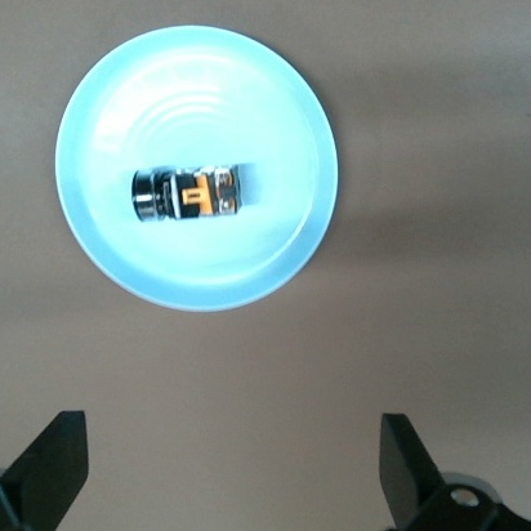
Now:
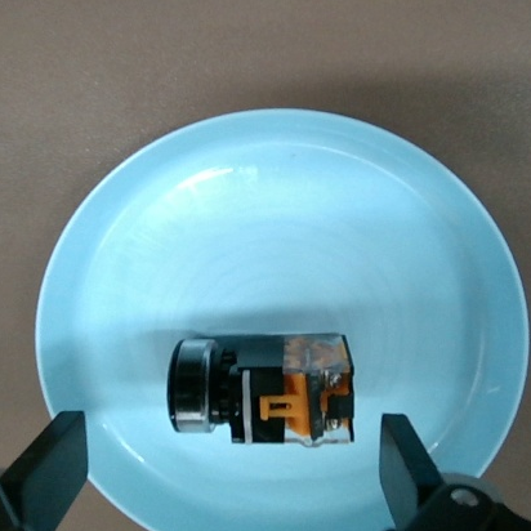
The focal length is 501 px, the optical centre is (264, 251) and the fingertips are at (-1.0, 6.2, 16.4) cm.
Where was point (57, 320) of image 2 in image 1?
[67, 168]
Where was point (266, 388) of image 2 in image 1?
[185, 184]
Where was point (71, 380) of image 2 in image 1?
[80, 204]
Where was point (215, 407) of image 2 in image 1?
[160, 203]
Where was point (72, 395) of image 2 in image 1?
[82, 214]
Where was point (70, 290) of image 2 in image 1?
[73, 148]
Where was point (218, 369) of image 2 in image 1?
[159, 182]
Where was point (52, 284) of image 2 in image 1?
[62, 145]
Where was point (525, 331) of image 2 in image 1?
[333, 150]
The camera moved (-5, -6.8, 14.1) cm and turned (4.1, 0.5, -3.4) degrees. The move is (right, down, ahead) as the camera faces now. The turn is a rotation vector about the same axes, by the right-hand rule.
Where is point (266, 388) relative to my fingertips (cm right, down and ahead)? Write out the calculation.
Same point in image 1: (185, 184)
Lens distortion: small
Corrected for the turn = (185, 184) rotated by (-4.1, -0.5, 3.4) degrees = (184, 215)
Disparity in y = 215 - 388 = -173 px
Pixels from centre = 215 - 251 = -36 px
Depth = (focal length * move down - pixels from centre * move ahead) / disparity = (501 * (-6.8) - (-36) * 14.1) / (-173) = (-3406.8 - (-507.6)) / (-173) = -2899.2 / (-173) = 16.8 cm
Right of the camera = (x - centre x) * depth / focal length = (266 - 264) * 16.8 / 501 = 0.1 cm
Down from the camera = (y - centre y) * depth / focal length = (388 - 251) * 16.8 / 501 = 4.6 cm
From the fingertips = (right, down, depth) - fingertips = (0.1, 4.6, 16.8) - (-1.0, 6.2, 16.4) = (1.1, -1.6, 0.4) cm
Between the fingers? maybe
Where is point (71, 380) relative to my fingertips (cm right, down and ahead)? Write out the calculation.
Same point in image 1: (80, 204)
Lens distortion: small
Corrected for the turn = (80, 204) rotated by (-4.1, -0.5, 3.4) degrees = (78, 229)
Disparity in y = 229 - 380 = -151 px
Pixels from centre = 229 - 251 = -22 px
Depth = (focal length * move down - pixels from centre * move ahead) / disparity = (501 * (-6.8) - (-22) * 14.1) / (-151) = (-3406.8 - (-310.2)) / (-151) = -3096.6 / (-151) = 20.5 cm
Right of the camera = (x - centre x) * depth / focal length = (71 - 264) * 20.5 / 501 = -7.9 cm
Down from the camera = (y - centre y) * depth / focal length = (380 - 251) * 20.5 / 501 = 5.3 cm
From the fingertips = (right, down, depth) - fingertips = (-7.9, 5.3, 20.5) - (-1.0, 6.2, 16.4) = (-6.9, -0.9, 4.1) cm
Between the fingers? no
